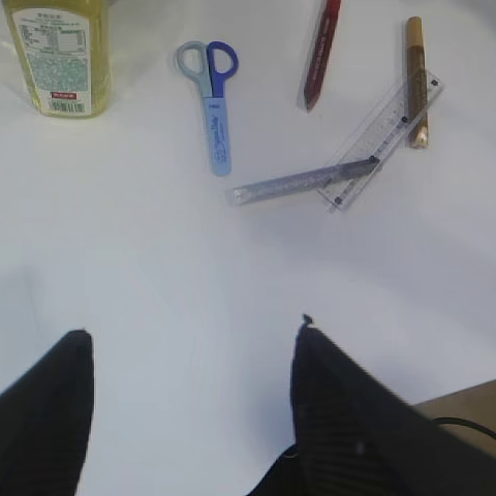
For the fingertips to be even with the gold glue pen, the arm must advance 33.5 cm.
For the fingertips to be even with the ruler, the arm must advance 30.5 cm.
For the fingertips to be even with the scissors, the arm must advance 34.6 cm.
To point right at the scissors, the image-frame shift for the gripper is up.
